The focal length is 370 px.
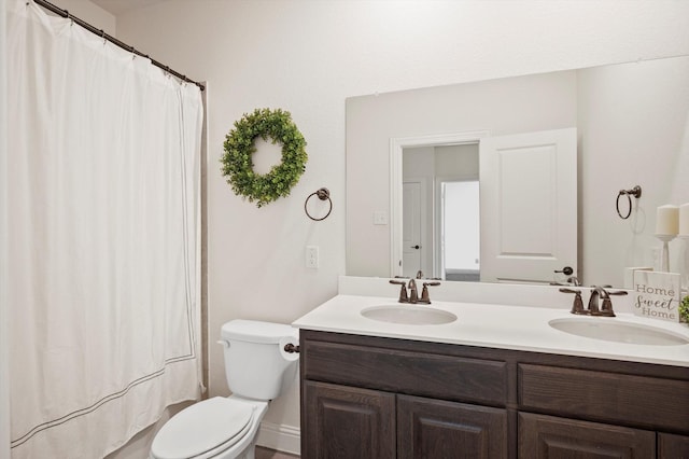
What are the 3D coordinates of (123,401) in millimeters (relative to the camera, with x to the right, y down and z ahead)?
(-1028, 798, 1706)

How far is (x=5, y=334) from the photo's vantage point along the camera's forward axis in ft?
3.60

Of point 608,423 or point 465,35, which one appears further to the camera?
point 465,35

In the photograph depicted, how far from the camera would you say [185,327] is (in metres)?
2.08

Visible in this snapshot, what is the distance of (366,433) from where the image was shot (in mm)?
1363

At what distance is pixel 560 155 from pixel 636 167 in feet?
0.96

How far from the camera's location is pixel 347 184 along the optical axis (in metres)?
2.00

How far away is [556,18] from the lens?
5.46 feet

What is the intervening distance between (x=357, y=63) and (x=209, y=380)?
210 centimetres

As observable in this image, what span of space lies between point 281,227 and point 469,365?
128 centimetres

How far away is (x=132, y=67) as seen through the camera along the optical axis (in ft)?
5.87

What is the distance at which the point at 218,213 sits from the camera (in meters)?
2.29

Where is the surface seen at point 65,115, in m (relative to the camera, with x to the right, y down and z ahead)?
(-1.14, -0.46, 1.49)

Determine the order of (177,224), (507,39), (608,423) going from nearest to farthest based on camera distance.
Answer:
(608,423) → (507,39) → (177,224)

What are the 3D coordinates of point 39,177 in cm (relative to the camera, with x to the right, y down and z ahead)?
(-117, -20, 141)

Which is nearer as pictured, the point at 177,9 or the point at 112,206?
the point at 112,206

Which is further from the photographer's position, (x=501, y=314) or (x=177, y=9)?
(x=177, y=9)

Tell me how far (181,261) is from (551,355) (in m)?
1.83

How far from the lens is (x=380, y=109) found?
1.94 metres

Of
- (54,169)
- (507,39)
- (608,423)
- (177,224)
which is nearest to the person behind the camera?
(608,423)

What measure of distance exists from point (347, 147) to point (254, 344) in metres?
1.14

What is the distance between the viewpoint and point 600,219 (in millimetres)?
1603

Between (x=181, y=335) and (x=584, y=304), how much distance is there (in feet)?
6.65
